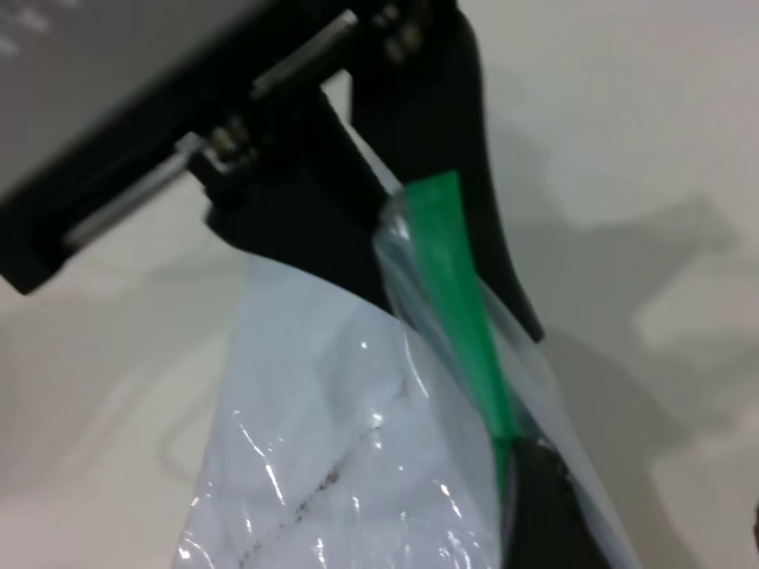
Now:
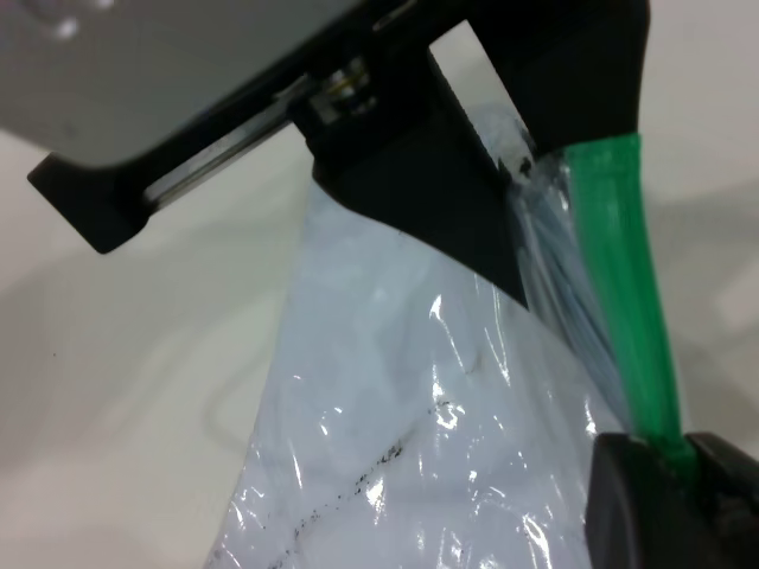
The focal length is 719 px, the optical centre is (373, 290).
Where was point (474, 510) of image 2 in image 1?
[404, 529]
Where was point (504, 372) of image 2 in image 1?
[426, 396]
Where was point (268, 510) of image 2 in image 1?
[215, 543]
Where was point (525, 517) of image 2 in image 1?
[449, 532]
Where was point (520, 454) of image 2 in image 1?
[442, 472]
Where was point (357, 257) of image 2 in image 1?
[294, 294]
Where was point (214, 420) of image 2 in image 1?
[163, 459]
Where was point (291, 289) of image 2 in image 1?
[233, 328]
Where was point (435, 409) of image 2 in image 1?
[367, 434]
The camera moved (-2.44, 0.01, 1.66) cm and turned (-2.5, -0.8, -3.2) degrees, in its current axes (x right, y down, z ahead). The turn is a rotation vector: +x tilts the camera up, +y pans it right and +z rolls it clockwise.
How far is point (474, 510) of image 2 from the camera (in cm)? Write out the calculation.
Match in image 1: (404, 529)
Lens distortion: small
Corrected for the turn = (404, 529) rotated by (2.5, 0.8, 3.2) degrees = (401, 496)
Parallax in x = 401 - 474 = -73 px
Pixels from centre = 401 - 373 = 28 px
Depth = (focal length * move right - pixels from centre * move ahead) / parallax = (719 * (-2.44) - 28 * 1.66) / (-73) = (-1754.36 - 46.48) / (-73) = -1800.84 / (-73) = 24.7 cm
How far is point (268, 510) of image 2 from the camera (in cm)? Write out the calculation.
Match in image 1: (215, 543)
Lens distortion: small
Corrected for the turn = (215, 543) rotated by (2.5, 0.8, 3.2) degrees = (215, 499)
Parallax in x = 215 - 268 = -53 px
Pixels from centre = 215 - 373 = -158 px
Depth = (focal length * move right - pixels from centre * move ahead) / parallax = (719 * (-2.44) - (-158) * 1.66) / (-53) = (-1754.36 - (-262.28)) / (-53) = -1492.08 / (-53) = 28.2 cm
